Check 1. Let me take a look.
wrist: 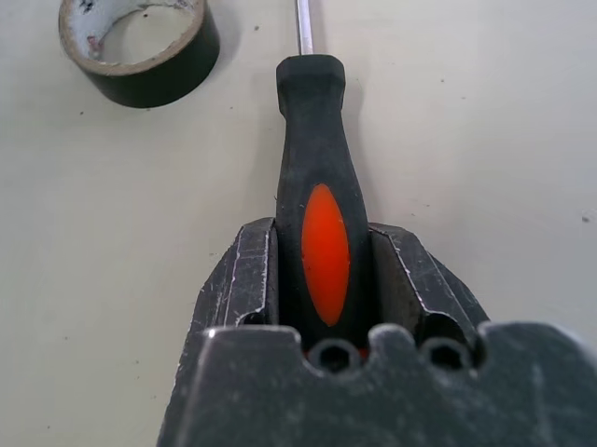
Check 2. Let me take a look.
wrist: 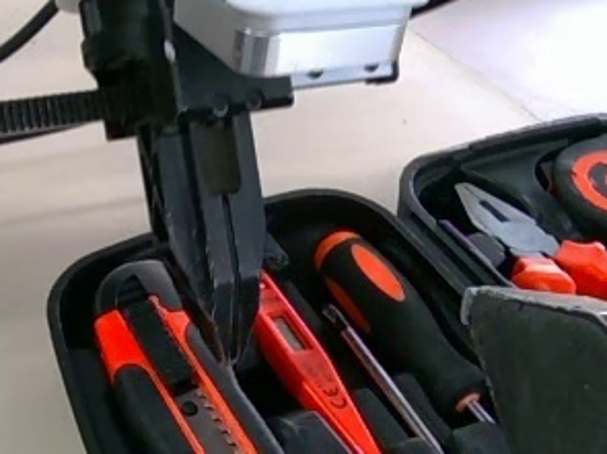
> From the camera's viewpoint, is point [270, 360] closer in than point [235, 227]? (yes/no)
no
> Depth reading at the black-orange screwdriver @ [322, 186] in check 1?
about 89 mm
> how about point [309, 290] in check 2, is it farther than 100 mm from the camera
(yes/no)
yes
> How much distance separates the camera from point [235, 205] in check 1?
about 112 mm
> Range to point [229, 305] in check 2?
about 240 mm
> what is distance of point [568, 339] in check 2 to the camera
about 84 mm
